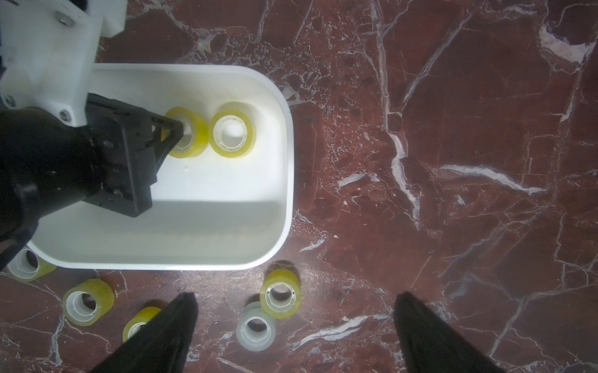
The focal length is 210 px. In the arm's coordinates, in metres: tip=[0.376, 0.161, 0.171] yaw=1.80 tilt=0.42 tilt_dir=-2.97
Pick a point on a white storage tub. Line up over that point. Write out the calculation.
White storage tub: pixel (216, 222)
Going straight down, the gripper lands at: (292, 222)
Offset right in the image ≈ -0.088 m
Offset up in the image ≈ 0.002 m
Image right, in the arm's axes = (cos(yaw), sin(yaw)) = (cos(1.80), sin(1.80)) = (-0.227, 0.974)
Image up, in the arm's axes = (-sin(yaw), cos(yaw)) = (-0.974, -0.227)
Move = offset right × image right + offset up × image up = -0.088 × (-0.227, 0.974) + 0.002 × (-0.974, -0.227) = (0.018, -0.086) m
Goal = tip + move = (0.376, 0.161) + (0.018, -0.086) = (0.394, 0.075) m
Length of the move = √(0.018² + (-0.086)²) = 0.088 m
Already lined up (within 0.02 m)? 0.088 ≥ 0.02, so no
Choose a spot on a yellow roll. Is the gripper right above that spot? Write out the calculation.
Yellow roll: pixel (82, 315)
Going straight down, the gripper lands at: (292, 222)
Offset right in the image ≈ -0.249 m
Offset up in the image ≈ -0.103 m
Image right, in the arm's axes = (cos(yaw), sin(yaw)) = (cos(1.80), sin(1.80)) = (-0.227, 0.974)
Image up, in the arm's axes = (-sin(yaw), cos(yaw)) = (-0.974, -0.227)
Move = offset right × image right + offset up × image up = -0.249 × (-0.227, 0.974) + (-0.103) × (-0.974, -0.227) = (0.157, -0.219) m
Goal = tip + move = (0.376, 0.161) + (0.157, -0.219) = (0.533, -0.058) m
Length of the move = √(0.157² + (-0.219)²) = 0.269 m
Lined up (within 0.02 m)? 0.269 ≥ 0.02, so no
